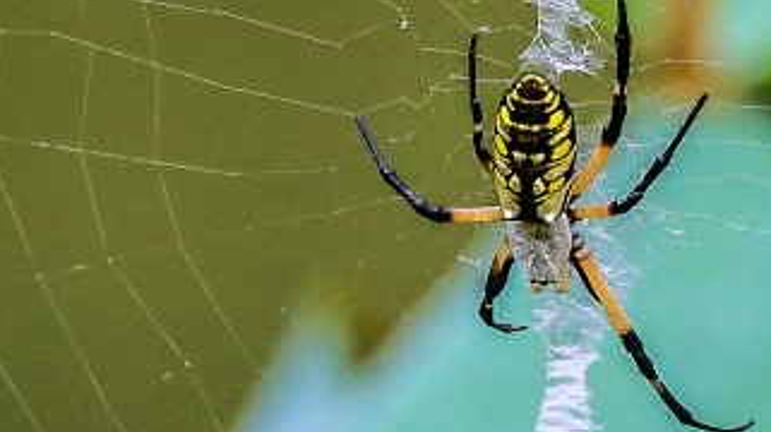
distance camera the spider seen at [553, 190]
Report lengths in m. About 0.235 m
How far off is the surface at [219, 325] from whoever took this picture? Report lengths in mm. About 210 mm
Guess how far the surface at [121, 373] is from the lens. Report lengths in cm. About 21.2 cm
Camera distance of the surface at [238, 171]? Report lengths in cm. About 21.9 cm
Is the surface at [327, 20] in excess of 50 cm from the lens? No
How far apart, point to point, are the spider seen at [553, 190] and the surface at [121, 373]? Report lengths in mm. About 56 mm
